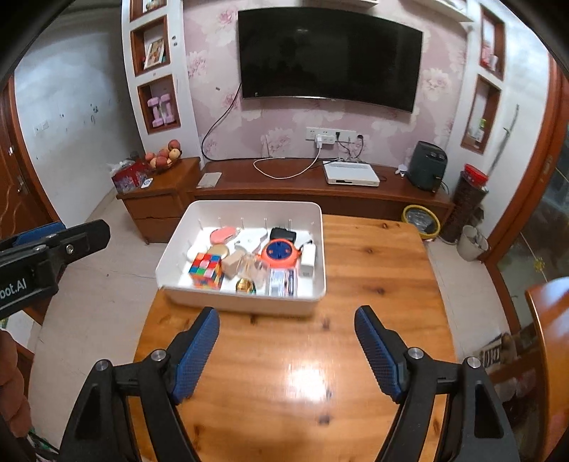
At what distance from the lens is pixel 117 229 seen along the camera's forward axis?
59.54 inches

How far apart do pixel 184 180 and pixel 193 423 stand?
3.882 ft

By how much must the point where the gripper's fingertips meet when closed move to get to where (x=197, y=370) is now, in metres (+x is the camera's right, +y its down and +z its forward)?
(-0.040, 0.014, -0.051)

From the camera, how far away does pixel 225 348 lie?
1.145ft

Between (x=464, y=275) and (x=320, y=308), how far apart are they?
1426mm

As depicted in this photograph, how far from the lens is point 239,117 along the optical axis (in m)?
1.186

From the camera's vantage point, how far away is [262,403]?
0.288m

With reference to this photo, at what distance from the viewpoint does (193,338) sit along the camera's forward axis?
0.083m

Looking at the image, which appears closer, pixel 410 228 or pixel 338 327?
pixel 338 327

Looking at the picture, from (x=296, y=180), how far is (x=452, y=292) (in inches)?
47.68

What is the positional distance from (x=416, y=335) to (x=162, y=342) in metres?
0.493

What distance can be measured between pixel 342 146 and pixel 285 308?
4.231ft

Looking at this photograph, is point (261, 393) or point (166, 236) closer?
point (261, 393)

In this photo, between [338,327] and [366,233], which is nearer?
[338,327]

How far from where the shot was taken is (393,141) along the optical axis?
1.238 metres

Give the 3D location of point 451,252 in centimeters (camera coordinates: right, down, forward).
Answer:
(122.6, 1.2, 131.6)

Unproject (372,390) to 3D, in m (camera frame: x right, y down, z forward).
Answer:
(0.142, 0.236, 0.296)

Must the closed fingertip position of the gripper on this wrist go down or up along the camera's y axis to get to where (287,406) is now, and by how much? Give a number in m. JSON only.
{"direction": "down", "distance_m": 0.210}

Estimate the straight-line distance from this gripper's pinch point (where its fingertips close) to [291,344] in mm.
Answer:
261

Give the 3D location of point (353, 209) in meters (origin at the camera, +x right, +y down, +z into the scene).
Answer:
(0.392, -0.245, 1.255)

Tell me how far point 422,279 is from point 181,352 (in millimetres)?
513

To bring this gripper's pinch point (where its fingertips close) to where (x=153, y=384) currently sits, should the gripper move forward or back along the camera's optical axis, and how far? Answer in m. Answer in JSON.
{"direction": "back", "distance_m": 0.076}

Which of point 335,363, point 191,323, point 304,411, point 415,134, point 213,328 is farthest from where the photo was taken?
point 415,134

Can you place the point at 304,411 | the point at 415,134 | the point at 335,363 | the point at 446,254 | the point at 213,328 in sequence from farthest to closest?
the point at 446,254, the point at 415,134, the point at 335,363, the point at 304,411, the point at 213,328

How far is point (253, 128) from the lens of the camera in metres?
1.248

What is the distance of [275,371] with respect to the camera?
1.065ft

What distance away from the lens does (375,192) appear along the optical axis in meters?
1.157
